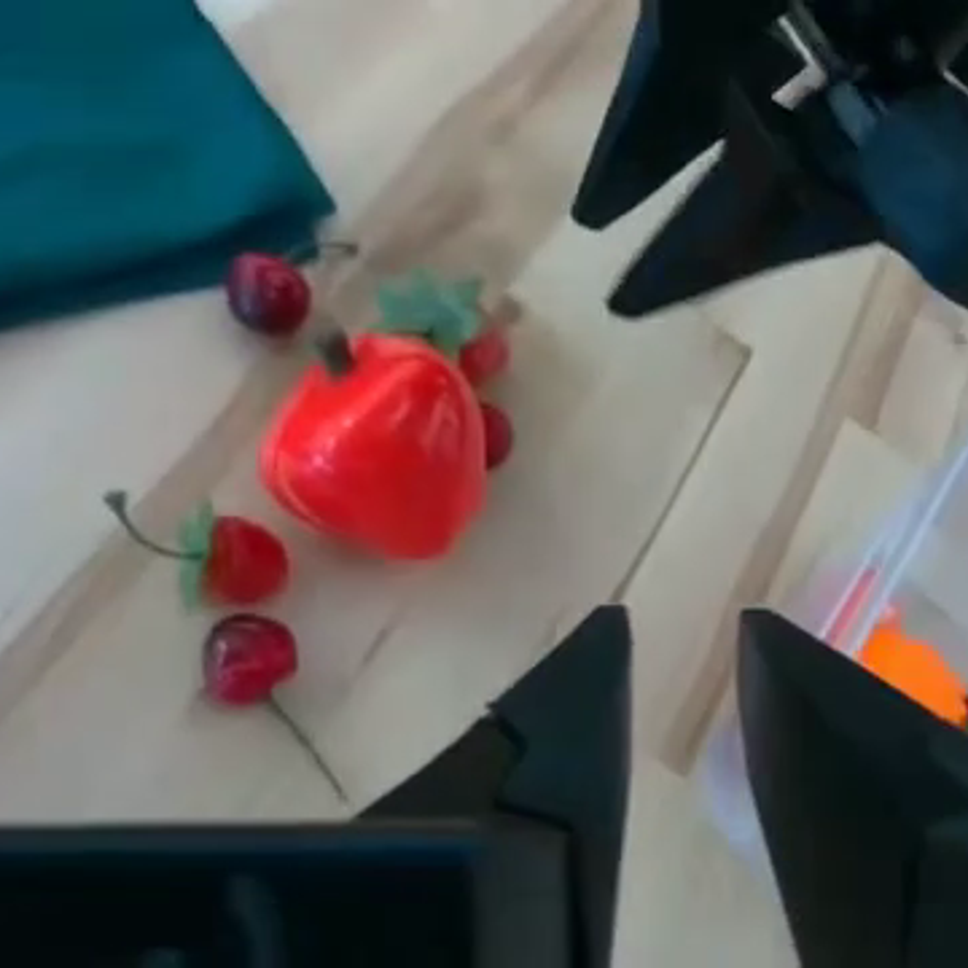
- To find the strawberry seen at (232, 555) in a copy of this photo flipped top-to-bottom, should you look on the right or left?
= left
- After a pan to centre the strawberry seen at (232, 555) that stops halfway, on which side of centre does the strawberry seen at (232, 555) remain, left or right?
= left
